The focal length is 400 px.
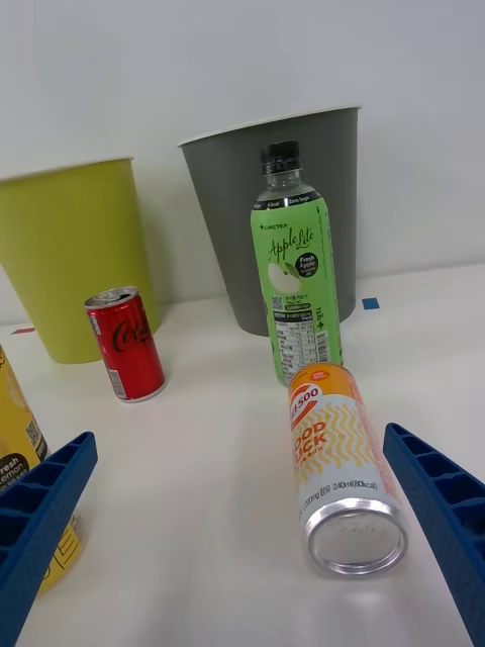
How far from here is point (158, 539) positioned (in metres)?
0.24

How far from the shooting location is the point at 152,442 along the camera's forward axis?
1.080 feet

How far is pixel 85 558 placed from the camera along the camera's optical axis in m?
0.24

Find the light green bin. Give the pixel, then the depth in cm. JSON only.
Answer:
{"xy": [71, 254], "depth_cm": 44.9}

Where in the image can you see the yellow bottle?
[25, 461]

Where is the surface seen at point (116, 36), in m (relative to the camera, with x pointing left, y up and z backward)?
(0.162, 0.374, -0.510)

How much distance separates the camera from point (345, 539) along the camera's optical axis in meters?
0.18

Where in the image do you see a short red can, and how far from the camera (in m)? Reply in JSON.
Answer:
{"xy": [125, 343], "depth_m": 0.367}

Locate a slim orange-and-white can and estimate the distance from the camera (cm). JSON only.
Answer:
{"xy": [341, 463], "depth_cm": 19.9}

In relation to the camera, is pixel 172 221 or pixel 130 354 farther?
pixel 172 221

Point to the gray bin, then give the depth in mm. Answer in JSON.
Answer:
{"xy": [228, 202], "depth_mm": 409}

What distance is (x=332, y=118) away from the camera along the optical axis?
0.37 m

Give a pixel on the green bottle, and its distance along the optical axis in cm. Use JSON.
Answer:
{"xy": [297, 272], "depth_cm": 31.1}

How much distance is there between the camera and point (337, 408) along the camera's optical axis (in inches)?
9.48

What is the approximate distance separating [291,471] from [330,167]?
29.1 cm

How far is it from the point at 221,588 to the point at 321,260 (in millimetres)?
229

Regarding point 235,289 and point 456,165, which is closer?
point 235,289

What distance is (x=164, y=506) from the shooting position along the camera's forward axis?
26.3 cm

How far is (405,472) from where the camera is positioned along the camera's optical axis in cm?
12.6

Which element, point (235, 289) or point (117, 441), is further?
point (235, 289)

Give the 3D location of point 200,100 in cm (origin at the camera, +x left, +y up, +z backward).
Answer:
(5.5, 30.1, -52.9)

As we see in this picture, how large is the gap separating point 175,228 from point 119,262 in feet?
0.50

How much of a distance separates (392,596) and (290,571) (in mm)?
50
